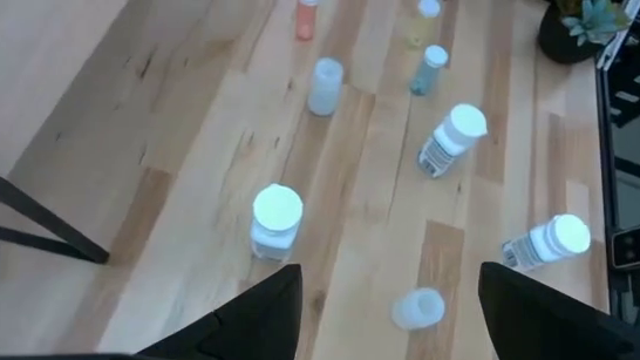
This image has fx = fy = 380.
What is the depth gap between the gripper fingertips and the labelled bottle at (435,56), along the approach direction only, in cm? 37 centimetres from the fingertips.
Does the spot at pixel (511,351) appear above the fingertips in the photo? No.
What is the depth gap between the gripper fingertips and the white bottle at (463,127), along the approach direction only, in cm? 28 centimetres from the fingertips.
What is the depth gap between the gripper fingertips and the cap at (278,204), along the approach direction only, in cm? 19 centimetres from the fingertips.
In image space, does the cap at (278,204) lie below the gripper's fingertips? No.
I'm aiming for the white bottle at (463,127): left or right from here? Right.
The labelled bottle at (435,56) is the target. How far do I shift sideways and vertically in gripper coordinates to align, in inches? Aligning the claw with the labelled bottle at (435,56) in the gripper frame takes 3 inches to the right and 3 inches up.
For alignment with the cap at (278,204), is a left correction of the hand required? yes
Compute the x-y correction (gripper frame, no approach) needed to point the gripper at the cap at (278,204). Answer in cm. The alignment correction needed for the cap at (278,204) in the gripper's frame is 7 centimetres to the left and 4 centimetres down.
